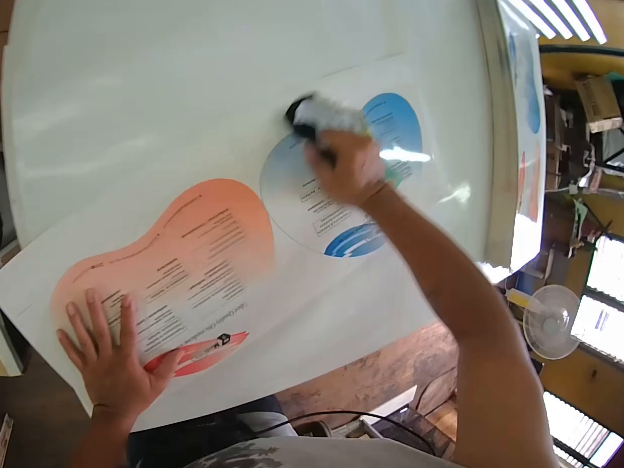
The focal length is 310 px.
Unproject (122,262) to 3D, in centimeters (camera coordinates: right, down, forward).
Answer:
(-21.1, 3.0, 29.7)

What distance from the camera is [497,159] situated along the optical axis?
0.63 metres

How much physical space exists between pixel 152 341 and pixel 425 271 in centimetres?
34.1

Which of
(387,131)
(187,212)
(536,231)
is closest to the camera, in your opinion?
(187,212)

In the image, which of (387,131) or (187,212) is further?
(387,131)

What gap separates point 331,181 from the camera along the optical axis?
376 millimetres

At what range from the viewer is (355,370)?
1.69 m

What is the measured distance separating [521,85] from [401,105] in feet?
1.41

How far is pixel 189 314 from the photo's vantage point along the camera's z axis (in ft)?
1.16

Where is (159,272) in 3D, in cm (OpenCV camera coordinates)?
(-17.5, 4.3, 32.3)

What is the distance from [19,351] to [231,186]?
46.7 centimetres

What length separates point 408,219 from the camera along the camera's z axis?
35.7 cm

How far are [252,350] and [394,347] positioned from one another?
1576mm

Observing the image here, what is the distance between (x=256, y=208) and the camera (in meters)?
0.37

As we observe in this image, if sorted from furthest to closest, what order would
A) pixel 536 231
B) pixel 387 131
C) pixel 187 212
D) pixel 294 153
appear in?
pixel 536 231, pixel 387 131, pixel 294 153, pixel 187 212

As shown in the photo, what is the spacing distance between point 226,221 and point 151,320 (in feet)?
0.51

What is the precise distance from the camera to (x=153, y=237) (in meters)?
0.31

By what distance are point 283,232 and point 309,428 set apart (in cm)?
166.6

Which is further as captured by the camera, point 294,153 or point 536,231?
point 536,231

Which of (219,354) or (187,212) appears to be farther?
(219,354)

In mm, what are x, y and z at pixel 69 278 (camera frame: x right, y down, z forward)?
(-269, 47, 264)

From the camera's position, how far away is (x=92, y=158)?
25.1cm

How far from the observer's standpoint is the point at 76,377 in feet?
0.89
